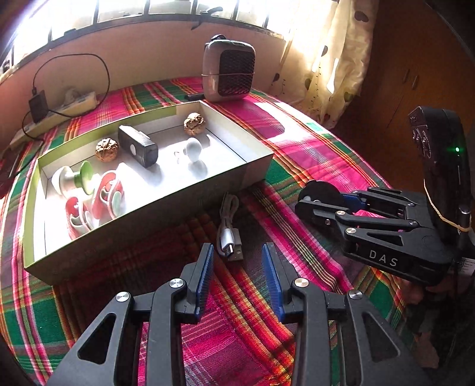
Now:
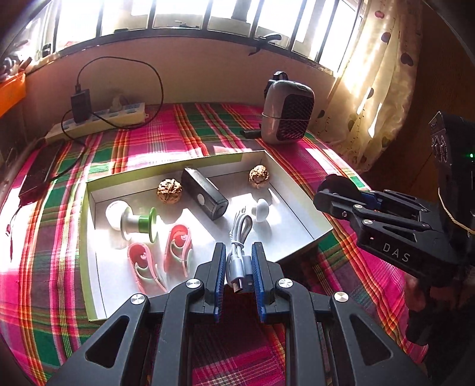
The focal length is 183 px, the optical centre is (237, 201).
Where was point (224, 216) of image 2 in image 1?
[157, 162]
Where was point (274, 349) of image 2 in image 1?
[217, 298]
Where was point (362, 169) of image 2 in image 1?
[327, 126]
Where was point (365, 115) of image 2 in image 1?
[322, 73]
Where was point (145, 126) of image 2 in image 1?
[95, 110]
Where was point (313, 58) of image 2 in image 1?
[260, 24]
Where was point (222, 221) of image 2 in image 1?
[155, 167]
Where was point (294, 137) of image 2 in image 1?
[238, 92]
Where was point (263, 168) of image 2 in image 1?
[196, 115]
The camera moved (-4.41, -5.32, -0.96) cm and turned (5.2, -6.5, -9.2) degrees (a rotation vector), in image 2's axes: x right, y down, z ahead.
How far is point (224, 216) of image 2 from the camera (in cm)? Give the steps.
Same point in image 1: (157, 162)
Lens distortion: too large to triangulate
Estimated depth ≈ 20.5 cm
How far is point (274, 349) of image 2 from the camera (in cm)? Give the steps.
Same point in image 1: (217, 298)
Lens distortion: too large to triangulate
Estimated depth ≈ 11.8 cm
